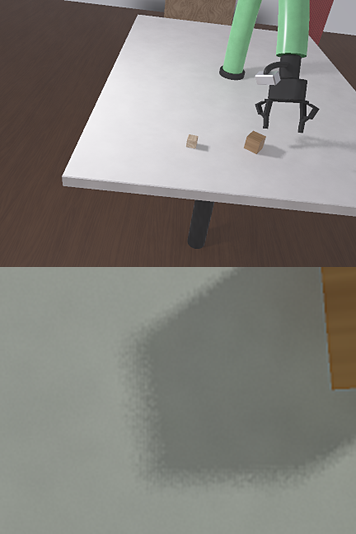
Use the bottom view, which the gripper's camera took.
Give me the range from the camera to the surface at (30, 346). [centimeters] The surface at (30, 346) sits about 21.0 centimeters away.
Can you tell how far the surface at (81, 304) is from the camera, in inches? Maybe 8.0 inches.
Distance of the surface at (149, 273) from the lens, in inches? Maybe 7.7 inches.
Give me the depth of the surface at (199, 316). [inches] Roughly 7.6 inches.
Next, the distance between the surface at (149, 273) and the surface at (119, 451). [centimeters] I get 4.9 centimeters.
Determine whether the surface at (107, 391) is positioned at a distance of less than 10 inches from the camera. yes
